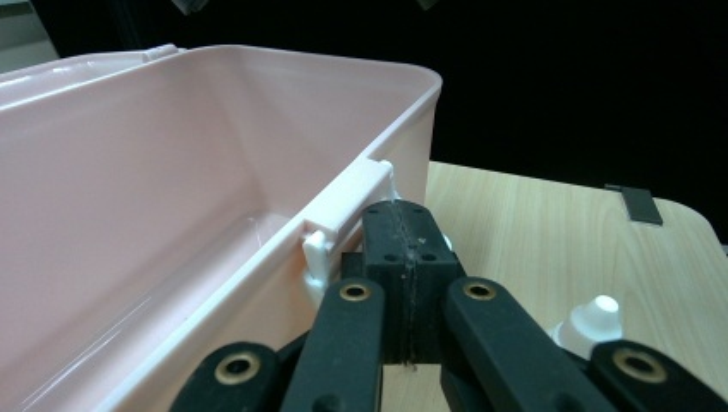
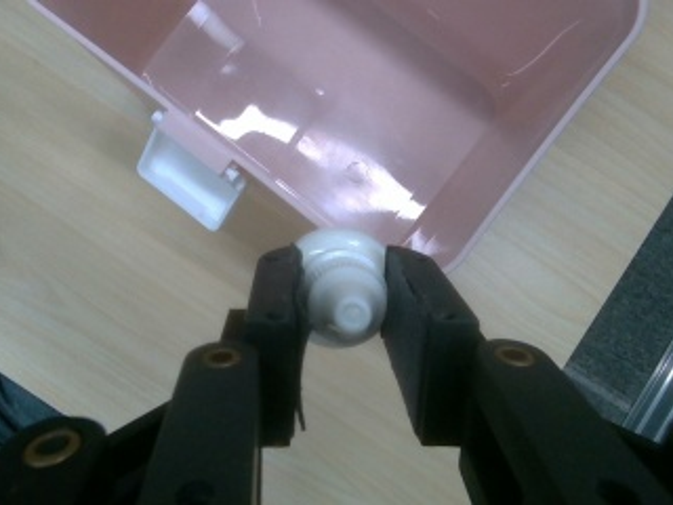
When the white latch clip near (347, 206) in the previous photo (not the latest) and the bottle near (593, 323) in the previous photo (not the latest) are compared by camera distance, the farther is the bottle.
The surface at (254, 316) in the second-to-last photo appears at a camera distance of 74 millimeters.
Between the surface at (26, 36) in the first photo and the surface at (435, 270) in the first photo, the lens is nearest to the surface at (435, 270) in the first photo.
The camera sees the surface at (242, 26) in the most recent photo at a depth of 296 millimeters.
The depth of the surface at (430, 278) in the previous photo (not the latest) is 74 millimeters.
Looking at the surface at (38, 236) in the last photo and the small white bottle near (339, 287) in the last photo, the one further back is the surface at (38, 236) in the last photo.
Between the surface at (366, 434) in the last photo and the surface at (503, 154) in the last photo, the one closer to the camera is the surface at (503, 154) in the last photo.
